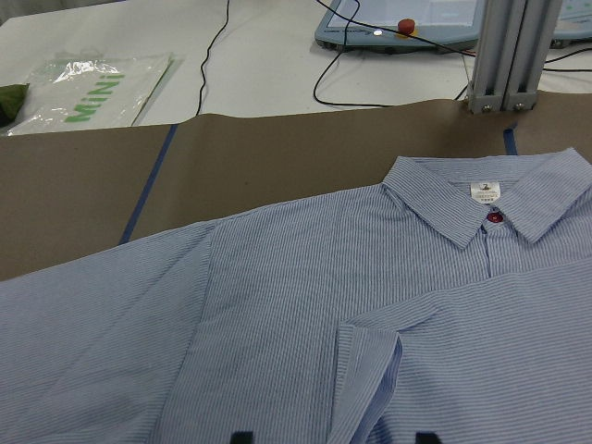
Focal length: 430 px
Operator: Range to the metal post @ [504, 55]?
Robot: around 16.5 in
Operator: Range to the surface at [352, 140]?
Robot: around 19.2 in
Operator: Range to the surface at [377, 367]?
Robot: around 12.0 in
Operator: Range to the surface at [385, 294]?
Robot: around 14.2 in
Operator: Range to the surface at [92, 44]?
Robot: around 39.9 in
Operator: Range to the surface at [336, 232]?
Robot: around 16.1 in
